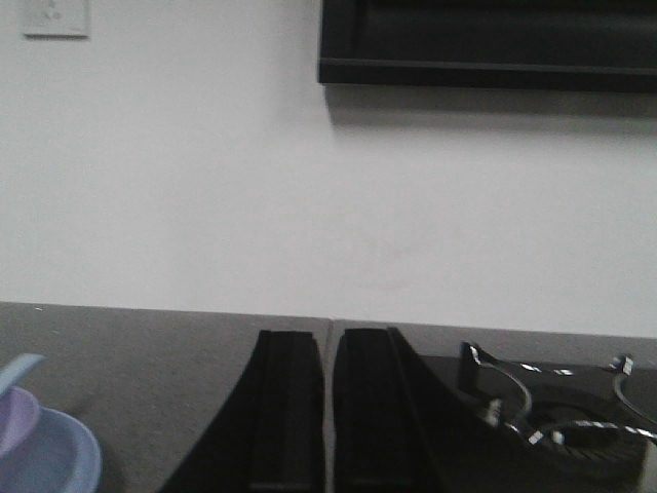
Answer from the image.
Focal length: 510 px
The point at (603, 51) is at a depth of 22 in.
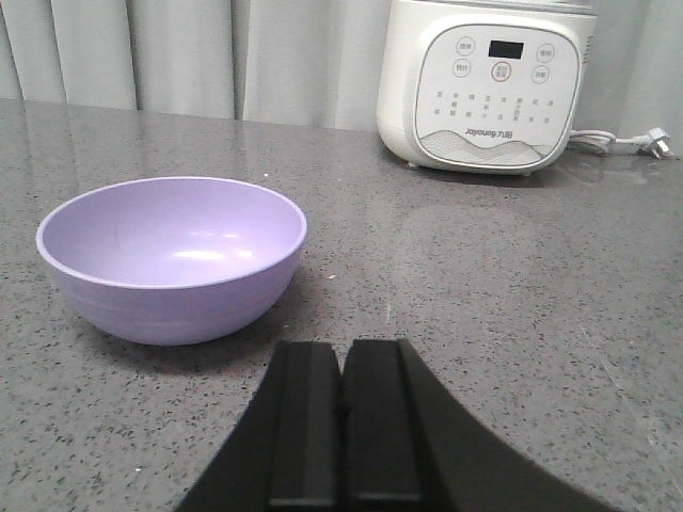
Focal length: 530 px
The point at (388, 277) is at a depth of 14 in.
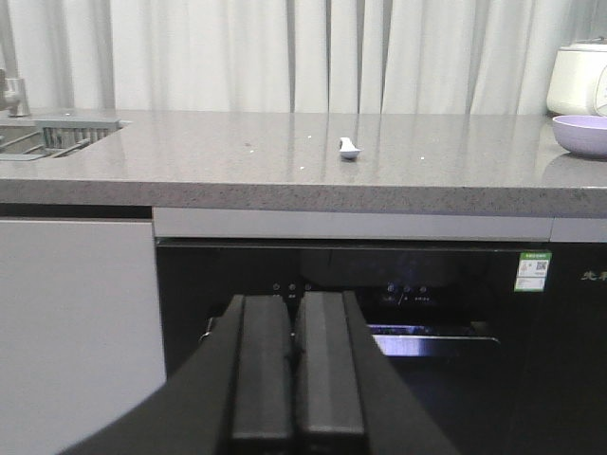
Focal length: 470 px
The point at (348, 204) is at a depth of 27 in.
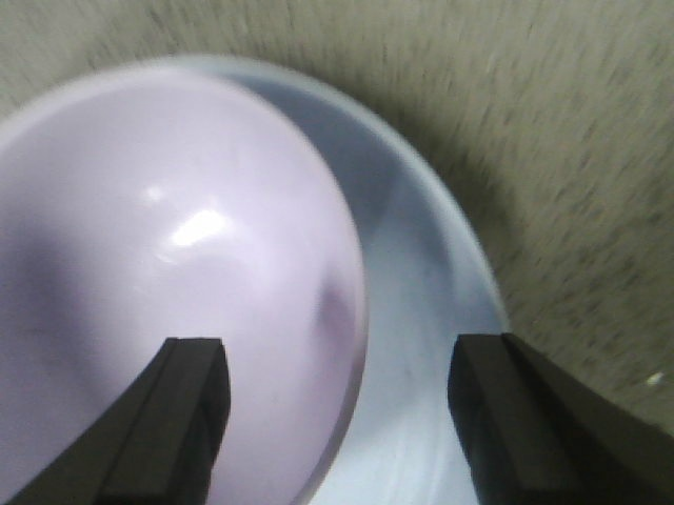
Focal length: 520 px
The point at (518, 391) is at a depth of 4 in.
